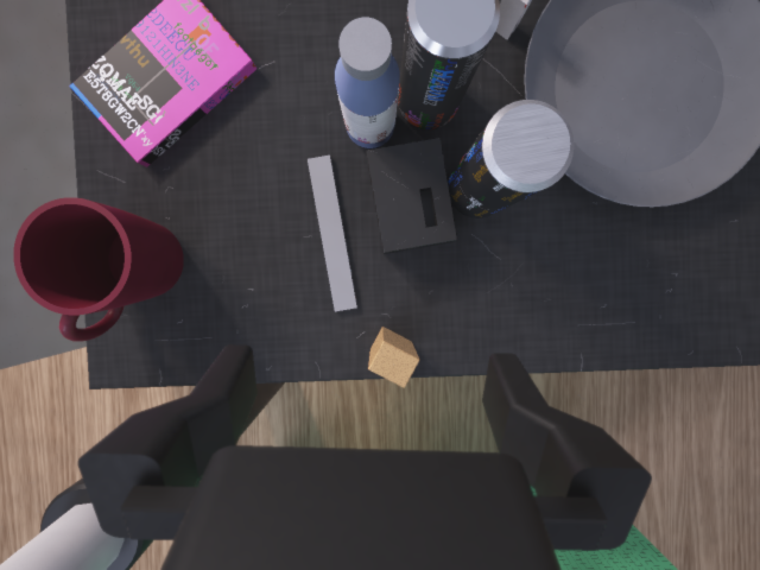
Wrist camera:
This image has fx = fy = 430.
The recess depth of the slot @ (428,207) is 1.2 centimetres.
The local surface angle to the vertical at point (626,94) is 90°.
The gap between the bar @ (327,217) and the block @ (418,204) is 3.1 centimetres.
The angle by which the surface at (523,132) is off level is 0°.
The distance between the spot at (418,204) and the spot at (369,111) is 8.4 centimetres.
